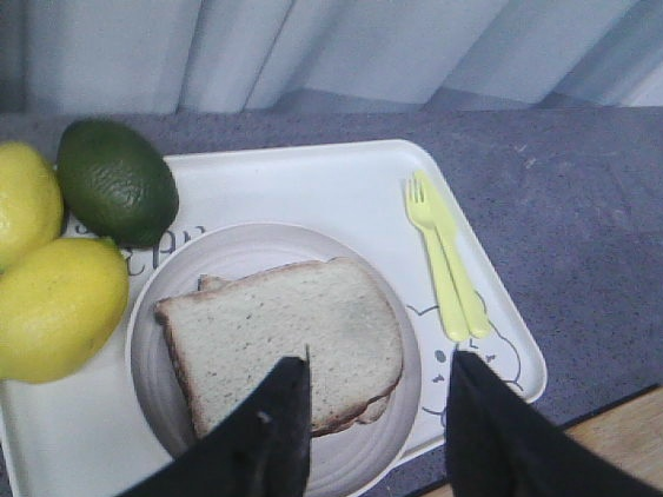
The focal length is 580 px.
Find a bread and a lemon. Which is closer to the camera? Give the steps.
Bread: pixel (229, 330), depth: about 33.8 cm
Lemon: pixel (64, 295), depth: about 29.7 cm
Comparison: 29.7 < 33.8
Answer: lemon
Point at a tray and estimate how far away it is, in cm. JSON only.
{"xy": [79, 442], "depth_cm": 31.8}
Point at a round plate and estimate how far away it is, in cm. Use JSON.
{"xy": [351, 458], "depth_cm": 38.0}
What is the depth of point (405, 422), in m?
0.396
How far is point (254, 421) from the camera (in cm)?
8.7
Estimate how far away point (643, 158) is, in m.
0.744
